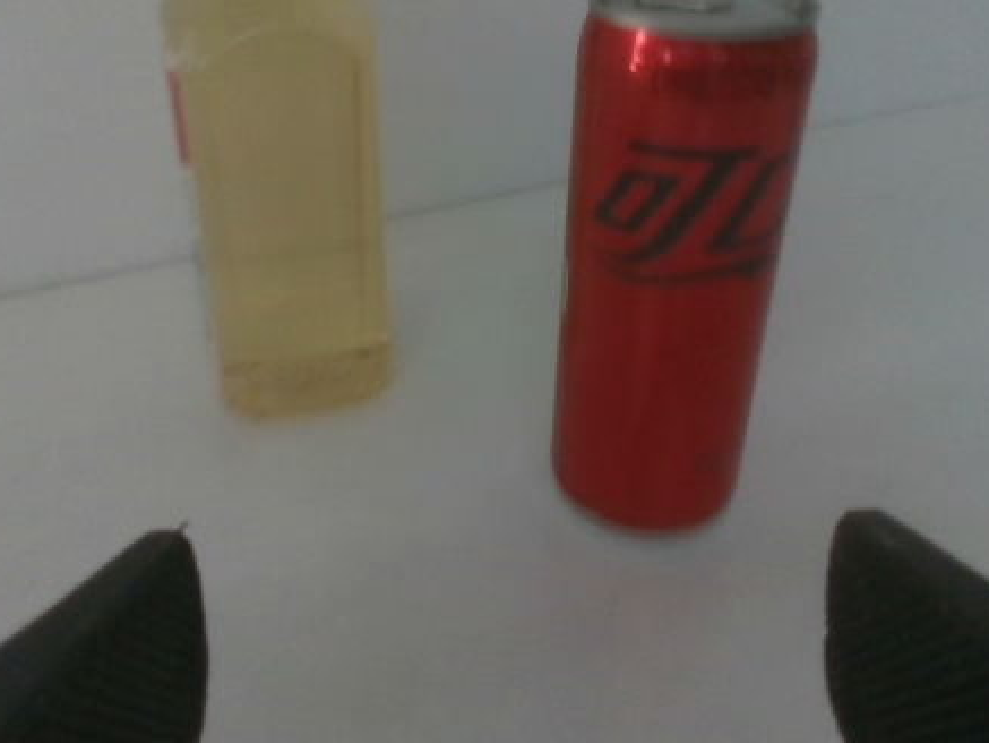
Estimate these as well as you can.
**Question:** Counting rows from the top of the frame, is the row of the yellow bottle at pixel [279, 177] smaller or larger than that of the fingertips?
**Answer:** smaller

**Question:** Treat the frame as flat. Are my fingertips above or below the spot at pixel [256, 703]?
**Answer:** above

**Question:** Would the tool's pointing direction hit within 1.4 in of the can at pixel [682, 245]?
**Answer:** no

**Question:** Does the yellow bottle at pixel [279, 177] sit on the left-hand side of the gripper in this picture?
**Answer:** yes

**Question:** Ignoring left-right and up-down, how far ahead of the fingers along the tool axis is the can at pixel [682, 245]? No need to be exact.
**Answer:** 14 cm

